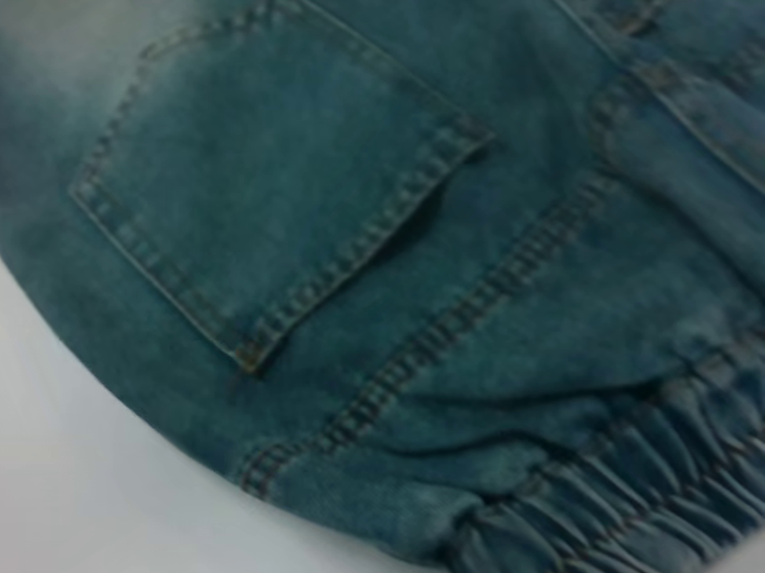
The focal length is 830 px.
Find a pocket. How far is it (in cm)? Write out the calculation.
Pixel: (270, 146)
Endpoints: (144, 275), (367, 42)
Span in the image = sqrt((367 - 144)^2 + (275 - 42)^2) = 323 px
Real span ≈ 12.5 cm
Depth = focal length * real span / span in the image = 830 * 12.5 / 323 = 32.1 cm
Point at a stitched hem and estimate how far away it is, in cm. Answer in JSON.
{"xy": [542, 569], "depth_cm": 22.5}
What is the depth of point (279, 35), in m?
0.342
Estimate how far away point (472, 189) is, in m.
0.288
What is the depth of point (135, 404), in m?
0.278
